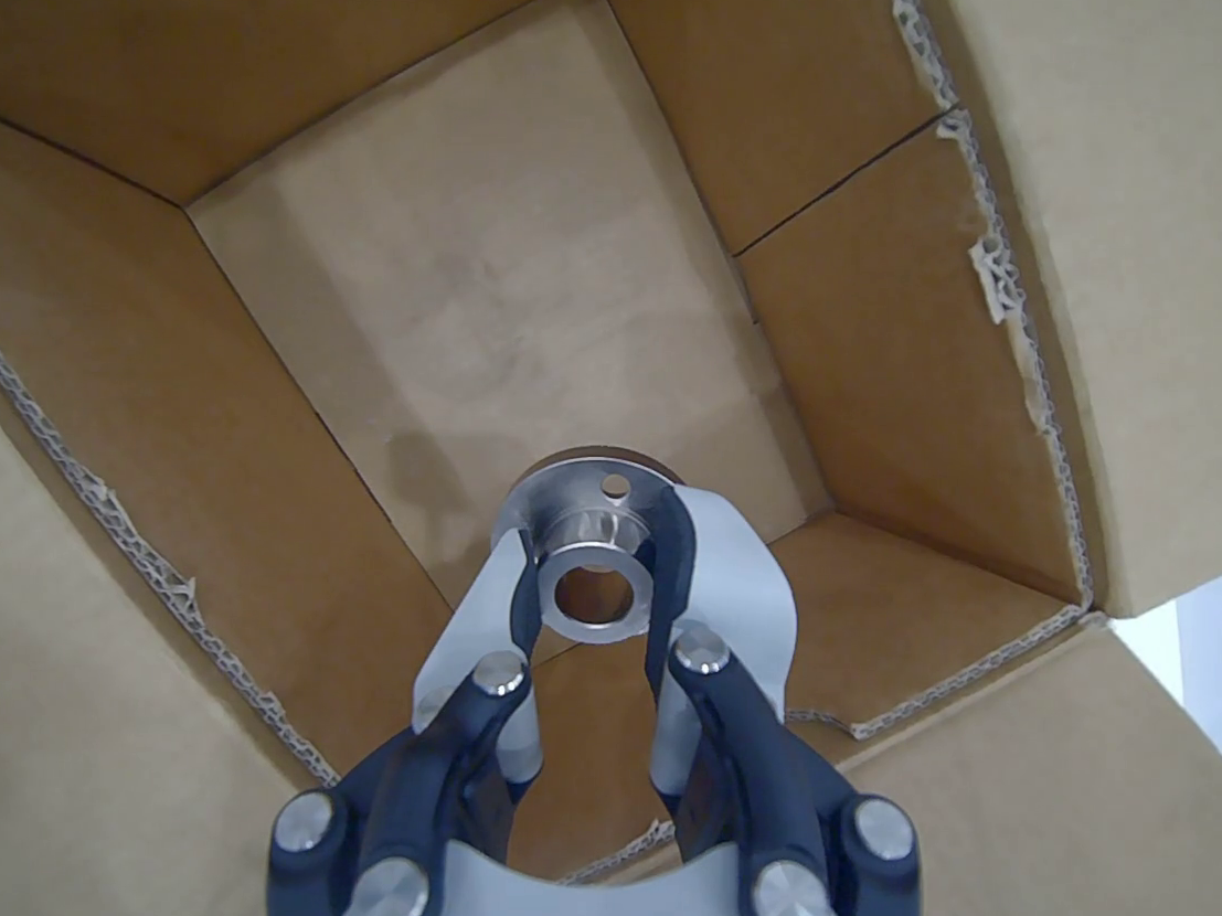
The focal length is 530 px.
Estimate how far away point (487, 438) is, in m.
0.270
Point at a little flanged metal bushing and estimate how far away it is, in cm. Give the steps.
Position in the image: (584, 596)
Edge pixels: (559, 633), (598, 448)
Size in pixels = √((598 − 559)² + (633 − 448)²) = 189 px
Real size ≈ 4.6 cm
Distance = focal length × real size / size in pixels = 530 × 4.6 / 189 = 12.9 cm
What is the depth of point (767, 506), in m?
0.295
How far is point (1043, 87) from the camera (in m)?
0.109
